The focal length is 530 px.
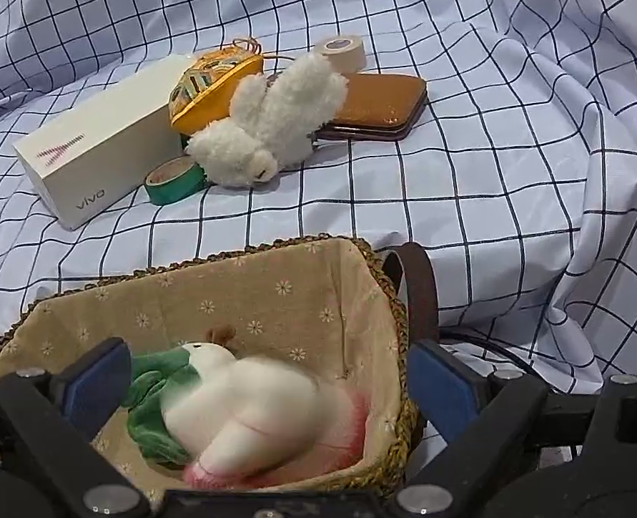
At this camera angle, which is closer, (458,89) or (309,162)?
(309,162)

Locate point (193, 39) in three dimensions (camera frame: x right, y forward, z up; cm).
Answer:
(-14.8, 59.3, 26.3)

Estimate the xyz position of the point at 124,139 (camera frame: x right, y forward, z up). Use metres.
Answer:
(-0.146, 0.379, 0.089)

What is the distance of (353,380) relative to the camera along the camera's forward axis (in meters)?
0.309

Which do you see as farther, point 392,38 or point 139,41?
point 139,41

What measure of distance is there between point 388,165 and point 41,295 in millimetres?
255

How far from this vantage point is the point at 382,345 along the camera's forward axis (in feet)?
0.798

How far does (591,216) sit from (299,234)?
0.598ft

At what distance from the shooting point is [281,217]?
338 millimetres

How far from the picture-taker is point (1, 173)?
469mm

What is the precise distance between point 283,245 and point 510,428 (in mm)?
253

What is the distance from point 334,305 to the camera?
1.050 feet

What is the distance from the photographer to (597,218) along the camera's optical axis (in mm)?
293

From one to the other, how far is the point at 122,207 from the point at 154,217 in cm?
5.2

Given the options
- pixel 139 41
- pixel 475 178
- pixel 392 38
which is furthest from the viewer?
pixel 139 41

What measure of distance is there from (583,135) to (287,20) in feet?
1.231

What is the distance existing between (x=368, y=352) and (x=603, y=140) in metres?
0.197

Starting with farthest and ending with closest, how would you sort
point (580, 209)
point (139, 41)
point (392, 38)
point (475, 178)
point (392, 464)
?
point (139, 41) → point (392, 38) → point (475, 178) → point (580, 209) → point (392, 464)

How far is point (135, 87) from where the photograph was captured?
424 mm

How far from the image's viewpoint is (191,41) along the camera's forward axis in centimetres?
59.2

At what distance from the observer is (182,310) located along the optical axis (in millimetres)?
327

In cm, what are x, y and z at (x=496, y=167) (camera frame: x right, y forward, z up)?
(12.2, 34.7, 6.0)
